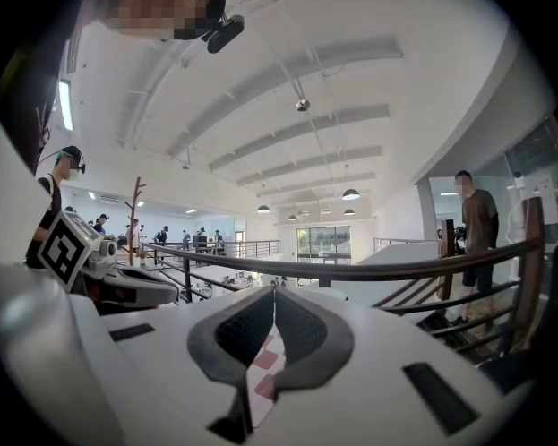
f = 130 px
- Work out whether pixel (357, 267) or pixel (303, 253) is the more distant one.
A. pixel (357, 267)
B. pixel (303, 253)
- B
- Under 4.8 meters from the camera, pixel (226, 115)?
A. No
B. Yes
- B
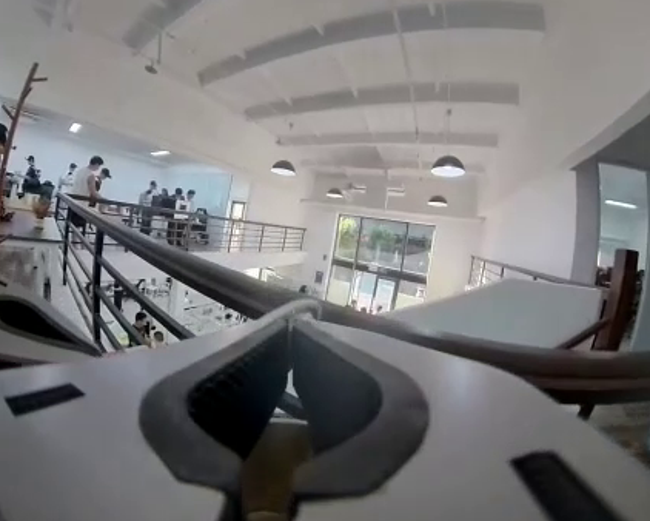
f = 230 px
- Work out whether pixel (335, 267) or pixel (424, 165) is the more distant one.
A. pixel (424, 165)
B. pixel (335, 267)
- B
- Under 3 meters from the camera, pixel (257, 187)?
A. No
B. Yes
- A
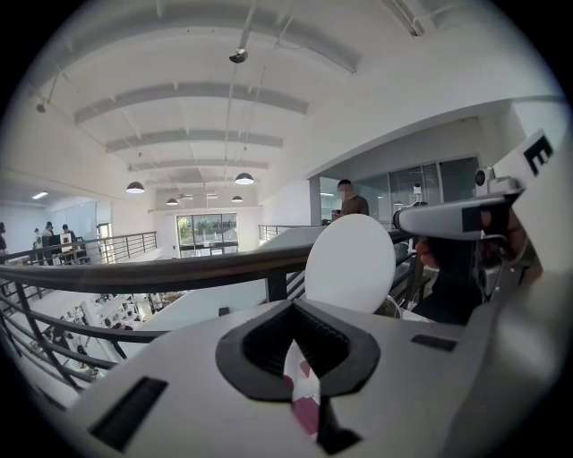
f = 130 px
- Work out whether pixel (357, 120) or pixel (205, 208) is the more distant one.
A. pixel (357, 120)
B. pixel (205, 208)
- B
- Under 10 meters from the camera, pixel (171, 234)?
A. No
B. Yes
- B
